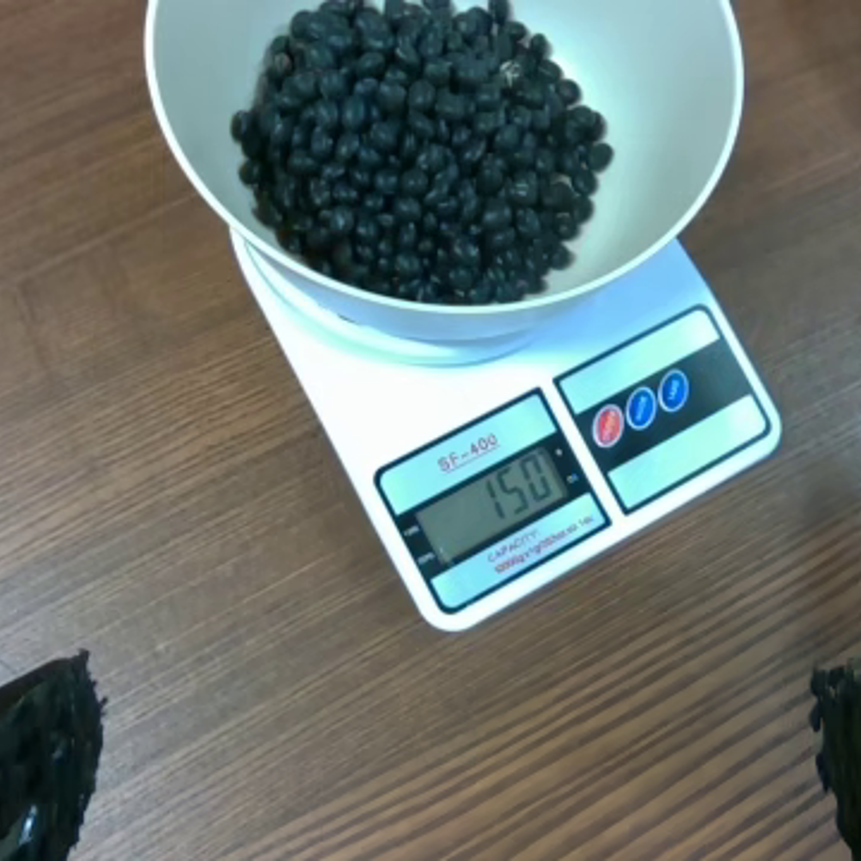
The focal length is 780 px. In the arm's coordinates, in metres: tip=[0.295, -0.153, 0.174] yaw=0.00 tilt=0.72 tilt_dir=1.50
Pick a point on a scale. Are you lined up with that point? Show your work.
Scale: at (527, 443)
Going straight down, the gripper lands at: (437, 662)
Offset right in the picture ≈ 0.030 m
Offset up in the picture ≈ 0.076 m
Picture right, in the arm's axes = (cos(yaw), sin(yaw)) = (cos(0.00), sin(0.00)) = (1.000, 0.000)
Picture up, in the arm's axes = (-sin(yaw), cos(yaw)) = (0.000, 1.000)
Move = offset right × picture right + offset up × picture up = 0.030 × (1.000, 0.000) + 0.076 × (0.000, 1.000) = (0.030, 0.076) m
New position = tip + move = (0.295, -0.153) + (0.030, 0.076) = (0.325, -0.077) m
Distance to move = √(0.030² + 0.076²) = 0.082 m
Lined up (within 0.02 m)? 0.082 ≥ 0.02, so no
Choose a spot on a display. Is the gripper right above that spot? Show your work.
Display: at (520, 489)
Going straight down, the gripper lands at: (437, 662)
Offset right in the picture ≈ 0.027 m
Offset up in the picture ≈ 0.060 m
Picture right, in the arm's axes = (cos(yaw), sin(yaw)) = (cos(0.00), sin(0.00)) = (1.000, 0.000)
Picture up, in the arm's axes = (-sin(yaw), cos(yaw)) = (0.000, 1.000)
Move = offset right × picture right + offset up × picture up = 0.027 × (1.000, 0.000) + 0.060 × (0.000, 1.000) = (0.027, 0.060) m
New position = tip + move = (0.295, -0.153) + (0.027, 0.060) = (0.322, -0.093) m
Distance to move = √(0.027² + 0.060²) = 0.066 m
Lined up (within 0.02 m)? 0.066 ≥ 0.02, so no
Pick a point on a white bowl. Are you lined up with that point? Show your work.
White bowl: at (649, 56)
Going straight down, the gripper lands at: (437, 662)
Offset right in the picture ≈ 0.065 m
Offset up in the picture ≈ 0.200 m
Picture right, in the arm's axes = (cos(yaw), sin(yaw)) = (cos(0.00), sin(0.00)) = (1.000, 0.000)
Picture up, in the arm's axes = (-sin(yaw), cos(yaw)) = (0.000, 1.000)
Move = offset right × picture right + offset up × picture up = 0.065 × (1.000, 0.000) + 0.200 × (0.000, 1.000) = (0.065, 0.200) m
New position = tip + move = (0.295, -0.153) + (0.065, 0.200) = (0.360, 0.047) m
Distance to move = √(0.065² + 0.200²) = 0.210 m
Lined up (within 0.02 m)? 0.210 ≥ 0.02, so no
